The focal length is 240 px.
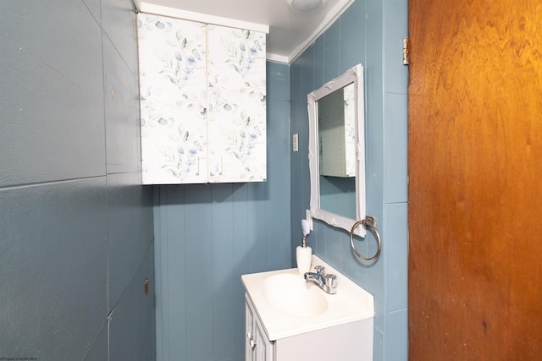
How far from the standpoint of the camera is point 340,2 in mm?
1130

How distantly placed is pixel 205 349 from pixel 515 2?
2.18m

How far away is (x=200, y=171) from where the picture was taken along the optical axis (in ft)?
4.09

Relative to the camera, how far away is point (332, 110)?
4.10 ft

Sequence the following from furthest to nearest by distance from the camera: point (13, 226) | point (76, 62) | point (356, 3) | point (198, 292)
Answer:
point (198, 292) > point (356, 3) > point (76, 62) > point (13, 226)

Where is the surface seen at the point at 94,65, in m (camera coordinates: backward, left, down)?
(-0.65, 0.48, -0.31)

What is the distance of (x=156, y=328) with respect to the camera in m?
1.54

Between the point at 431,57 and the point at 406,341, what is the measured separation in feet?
3.59

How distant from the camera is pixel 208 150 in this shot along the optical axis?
1.26 metres

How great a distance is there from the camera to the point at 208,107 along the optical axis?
1249 millimetres

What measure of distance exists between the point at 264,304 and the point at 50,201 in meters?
0.89

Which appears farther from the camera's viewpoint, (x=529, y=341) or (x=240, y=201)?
(x=240, y=201)

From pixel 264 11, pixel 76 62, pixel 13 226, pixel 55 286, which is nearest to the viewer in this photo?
pixel 13 226

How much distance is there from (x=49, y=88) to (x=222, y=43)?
0.98m

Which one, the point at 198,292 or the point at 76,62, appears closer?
the point at 76,62

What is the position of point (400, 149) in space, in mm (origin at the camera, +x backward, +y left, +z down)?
(-960, -513, -124)

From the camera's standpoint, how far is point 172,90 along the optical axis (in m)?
1.19

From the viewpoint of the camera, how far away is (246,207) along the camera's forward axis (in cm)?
173

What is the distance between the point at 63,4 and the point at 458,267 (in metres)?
1.25

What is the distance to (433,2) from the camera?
836 mm

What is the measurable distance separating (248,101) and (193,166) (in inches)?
17.9

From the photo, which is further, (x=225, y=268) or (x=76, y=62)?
(x=225, y=268)

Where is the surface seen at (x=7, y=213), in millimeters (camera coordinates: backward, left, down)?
(-356, 388, 49)
